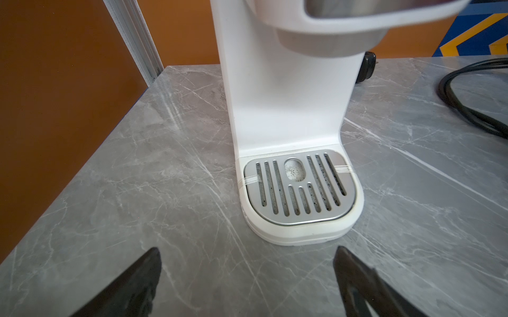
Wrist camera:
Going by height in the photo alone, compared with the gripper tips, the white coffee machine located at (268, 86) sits higher.
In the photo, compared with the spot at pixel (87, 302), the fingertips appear higher.
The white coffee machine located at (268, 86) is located 12 centimeters from the end effector's fingertips.
